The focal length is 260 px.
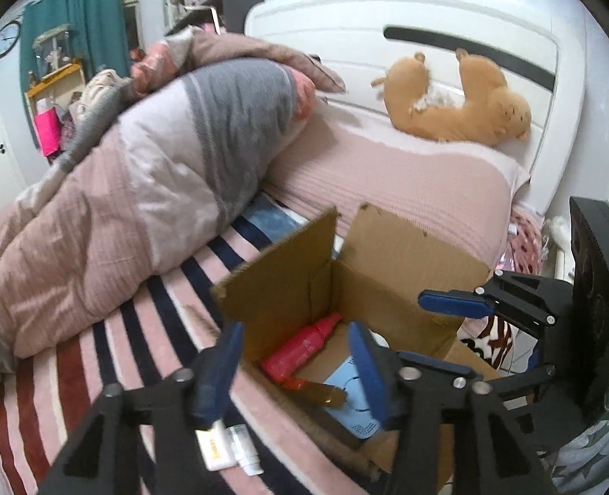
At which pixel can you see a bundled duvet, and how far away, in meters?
[131,194], 0.303 meters

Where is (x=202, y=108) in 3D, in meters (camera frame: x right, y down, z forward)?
(-0.163, -0.227, 0.345)

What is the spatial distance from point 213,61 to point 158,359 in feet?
1.943

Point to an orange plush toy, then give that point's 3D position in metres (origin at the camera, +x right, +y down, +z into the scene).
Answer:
[466, 122], at (0.392, -0.307, 0.472)

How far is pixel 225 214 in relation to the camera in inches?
17.57

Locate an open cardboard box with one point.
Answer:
(385, 264)

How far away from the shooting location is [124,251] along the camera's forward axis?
0.312 metres

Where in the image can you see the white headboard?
(339,27)

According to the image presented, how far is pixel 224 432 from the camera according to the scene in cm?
21.7

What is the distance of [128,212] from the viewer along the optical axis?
303mm

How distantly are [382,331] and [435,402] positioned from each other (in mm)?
228

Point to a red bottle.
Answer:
[302, 347]

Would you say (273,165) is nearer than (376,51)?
Yes

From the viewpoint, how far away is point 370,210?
0.823 ft

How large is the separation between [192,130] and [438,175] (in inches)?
17.18

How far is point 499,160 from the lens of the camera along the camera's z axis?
16.25 inches

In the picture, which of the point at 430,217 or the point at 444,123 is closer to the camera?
the point at 430,217

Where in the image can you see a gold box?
(319, 389)

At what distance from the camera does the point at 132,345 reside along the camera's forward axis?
29.9cm

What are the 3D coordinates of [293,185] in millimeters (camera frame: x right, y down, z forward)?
(-22, -124, 500)

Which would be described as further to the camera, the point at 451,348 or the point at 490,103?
the point at 490,103

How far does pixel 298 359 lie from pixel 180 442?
0.238 metres

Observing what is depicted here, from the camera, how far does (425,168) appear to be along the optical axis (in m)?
0.449
